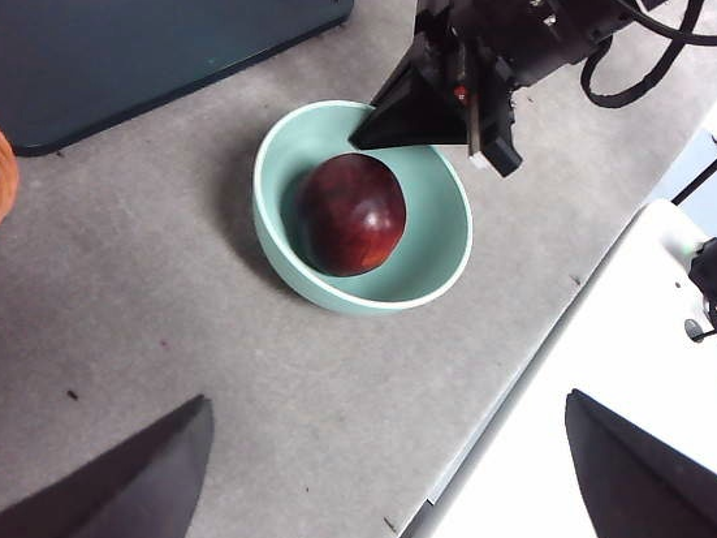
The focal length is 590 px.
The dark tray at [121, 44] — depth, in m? 0.342 m
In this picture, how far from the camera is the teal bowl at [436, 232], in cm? 34.0 cm
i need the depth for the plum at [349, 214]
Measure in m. 0.296 m
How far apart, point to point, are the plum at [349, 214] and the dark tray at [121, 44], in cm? 16.9 cm
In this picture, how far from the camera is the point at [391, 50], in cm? 43.6 cm
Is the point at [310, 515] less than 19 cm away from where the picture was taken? no
